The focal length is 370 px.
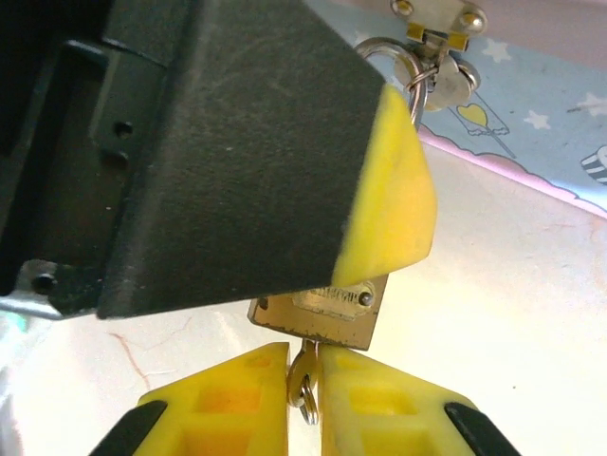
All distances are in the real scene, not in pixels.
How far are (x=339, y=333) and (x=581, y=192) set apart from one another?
0.276 ft

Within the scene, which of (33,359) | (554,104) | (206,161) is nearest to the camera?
(206,161)

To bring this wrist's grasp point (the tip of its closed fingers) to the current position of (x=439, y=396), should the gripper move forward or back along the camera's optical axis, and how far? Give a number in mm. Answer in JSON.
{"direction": "back", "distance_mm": 28}

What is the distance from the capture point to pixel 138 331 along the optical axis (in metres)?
0.159

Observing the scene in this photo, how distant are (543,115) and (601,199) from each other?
41mm

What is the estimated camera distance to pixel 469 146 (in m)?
0.120

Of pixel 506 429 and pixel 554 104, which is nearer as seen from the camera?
pixel 554 104

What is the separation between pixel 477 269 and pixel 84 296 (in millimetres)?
112

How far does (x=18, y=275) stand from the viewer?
5.5 cm

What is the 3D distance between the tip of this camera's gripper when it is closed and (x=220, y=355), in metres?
0.061

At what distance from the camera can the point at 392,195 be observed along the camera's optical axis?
66 mm

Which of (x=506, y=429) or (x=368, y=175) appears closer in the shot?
(x=368, y=175)

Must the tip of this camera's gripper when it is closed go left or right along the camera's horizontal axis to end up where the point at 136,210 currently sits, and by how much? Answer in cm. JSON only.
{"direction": "left", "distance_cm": 2.5}

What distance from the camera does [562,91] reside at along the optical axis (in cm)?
7.6

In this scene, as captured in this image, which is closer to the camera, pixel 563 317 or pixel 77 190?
pixel 77 190

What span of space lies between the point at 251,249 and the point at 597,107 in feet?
0.250

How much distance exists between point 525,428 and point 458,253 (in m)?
0.053

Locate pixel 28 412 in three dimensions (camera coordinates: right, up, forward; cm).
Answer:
(-12.3, -8.4, 16.7)

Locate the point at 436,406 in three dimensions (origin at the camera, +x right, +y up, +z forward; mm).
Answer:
(23, -30, 63)

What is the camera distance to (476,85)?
8.9cm

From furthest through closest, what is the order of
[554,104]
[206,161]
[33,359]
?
1. [33,359]
2. [554,104]
3. [206,161]

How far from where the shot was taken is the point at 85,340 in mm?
168

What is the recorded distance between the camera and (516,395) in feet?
0.351

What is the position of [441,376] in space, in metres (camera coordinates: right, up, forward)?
(0.044, -0.047, 0.115)

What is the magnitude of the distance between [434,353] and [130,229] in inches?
4.00

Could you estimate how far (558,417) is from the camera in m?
0.102

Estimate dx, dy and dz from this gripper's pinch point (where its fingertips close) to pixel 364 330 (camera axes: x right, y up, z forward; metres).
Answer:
(0.014, 0.010, -0.006)
